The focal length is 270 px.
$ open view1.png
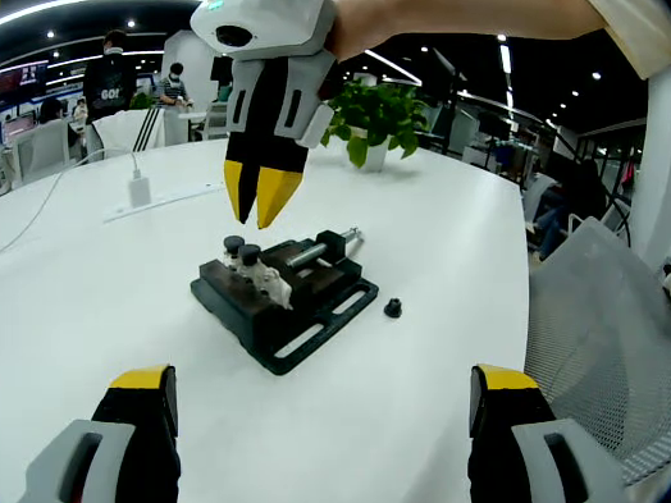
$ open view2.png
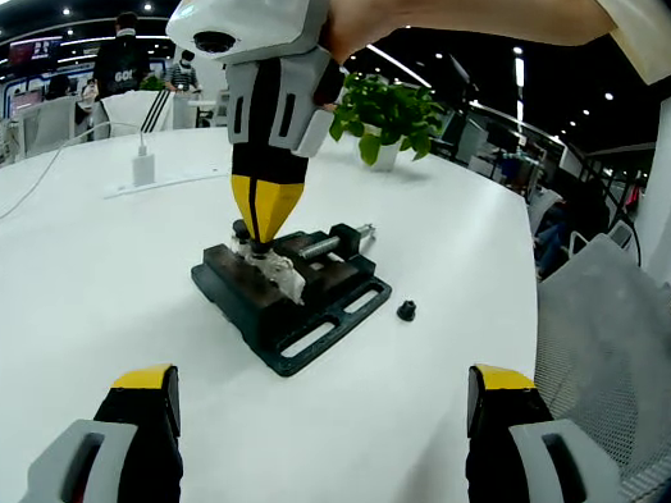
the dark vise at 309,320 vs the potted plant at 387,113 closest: The dark vise
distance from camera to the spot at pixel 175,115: 35 in
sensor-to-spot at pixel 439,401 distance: 7 in
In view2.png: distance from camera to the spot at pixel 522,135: 166 in
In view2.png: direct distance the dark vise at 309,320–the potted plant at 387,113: 26 in
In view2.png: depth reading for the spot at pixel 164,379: 3 in
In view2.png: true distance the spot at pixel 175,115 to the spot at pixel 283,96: 43 in
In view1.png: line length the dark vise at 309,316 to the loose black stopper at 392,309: 3 in
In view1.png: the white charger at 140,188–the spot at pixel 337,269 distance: 14 in
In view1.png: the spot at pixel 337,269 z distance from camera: 11 in
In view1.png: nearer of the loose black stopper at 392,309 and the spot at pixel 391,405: The spot at pixel 391,405
